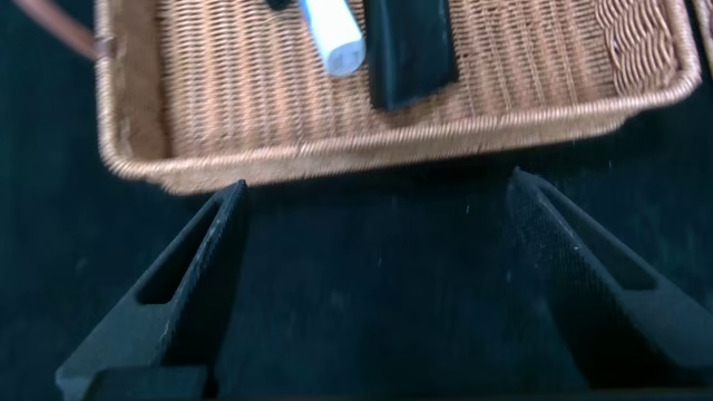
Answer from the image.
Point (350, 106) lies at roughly 29.9 centimeters from the camera.
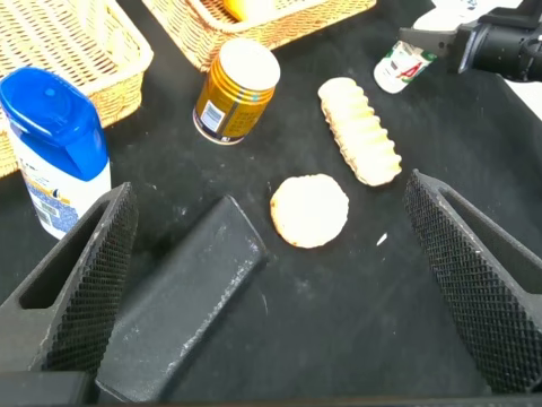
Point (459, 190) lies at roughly 53.0 centimeters from the camera.
